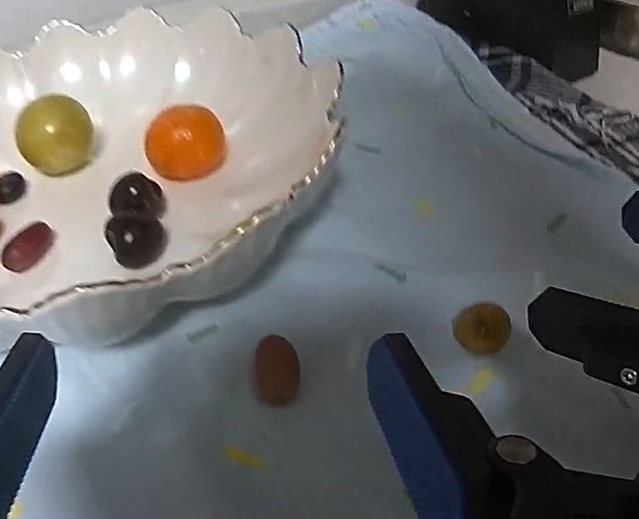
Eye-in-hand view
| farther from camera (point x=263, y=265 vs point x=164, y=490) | point x=263, y=265 |
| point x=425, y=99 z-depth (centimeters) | 38 |
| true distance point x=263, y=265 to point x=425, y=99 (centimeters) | 20 |
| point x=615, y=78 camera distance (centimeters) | 44 |
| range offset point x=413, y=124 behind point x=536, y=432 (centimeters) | 16 |
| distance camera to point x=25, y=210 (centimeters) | 28 |
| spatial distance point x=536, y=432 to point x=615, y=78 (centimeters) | 38 |
